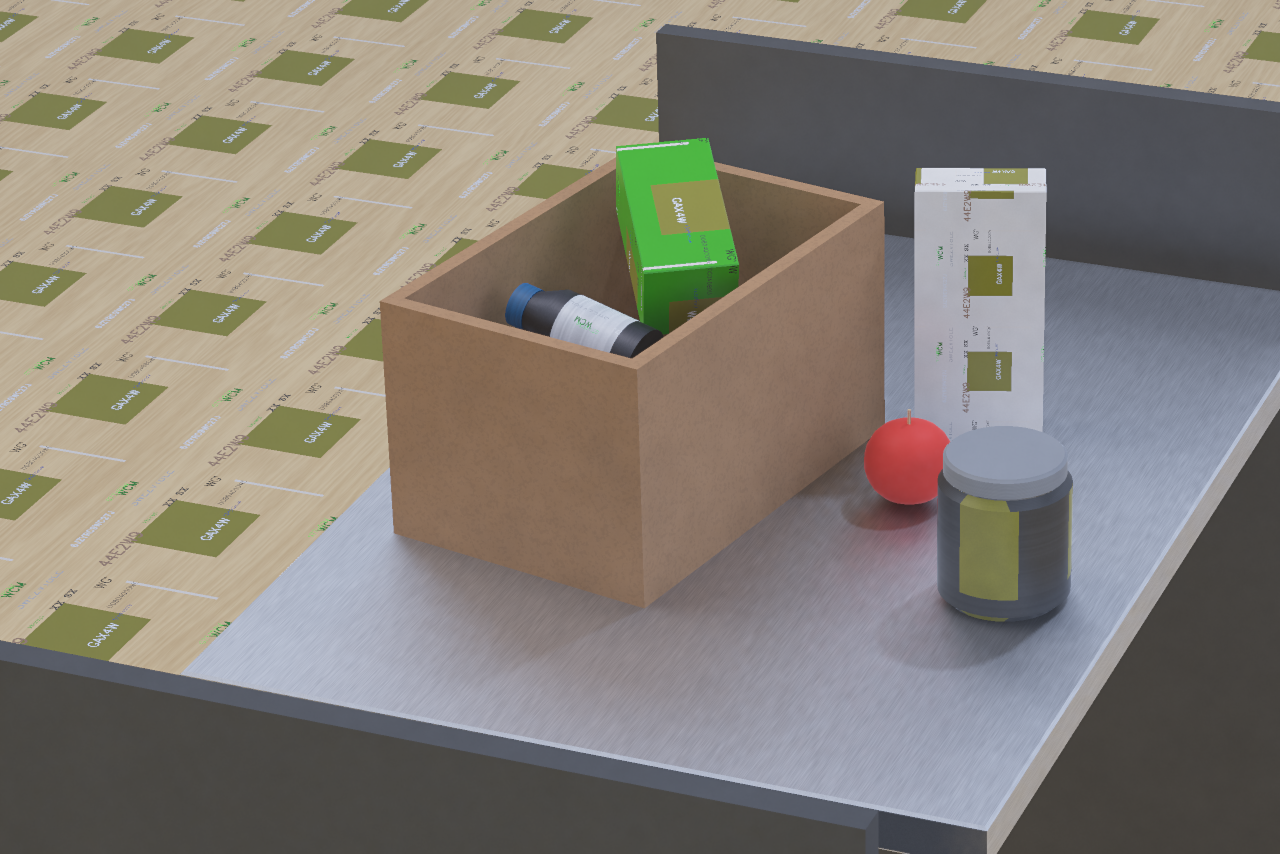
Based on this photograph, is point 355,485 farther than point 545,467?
Yes

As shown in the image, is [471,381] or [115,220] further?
[115,220]

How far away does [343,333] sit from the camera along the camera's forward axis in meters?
4.942

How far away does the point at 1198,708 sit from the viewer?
3.382 m

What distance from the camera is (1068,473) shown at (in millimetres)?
2730

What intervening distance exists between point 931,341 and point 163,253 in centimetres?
236.6

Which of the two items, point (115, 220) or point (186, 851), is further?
point (115, 220)

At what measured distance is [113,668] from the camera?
243.4cm

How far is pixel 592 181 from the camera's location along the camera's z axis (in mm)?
2950

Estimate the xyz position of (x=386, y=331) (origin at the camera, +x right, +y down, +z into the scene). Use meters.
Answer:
(-0.164, -0.062, 2.793)

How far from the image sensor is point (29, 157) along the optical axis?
5432 mm

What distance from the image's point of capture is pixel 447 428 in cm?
279.6

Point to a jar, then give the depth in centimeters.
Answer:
(1004, 523), 269.4 centimeters

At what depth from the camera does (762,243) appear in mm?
2964

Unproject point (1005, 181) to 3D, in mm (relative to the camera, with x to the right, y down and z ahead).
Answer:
(245, -164, 2885)

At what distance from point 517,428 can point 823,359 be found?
0.789 ft

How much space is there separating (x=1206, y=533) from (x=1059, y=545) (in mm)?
618

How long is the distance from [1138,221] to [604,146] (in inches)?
88.20
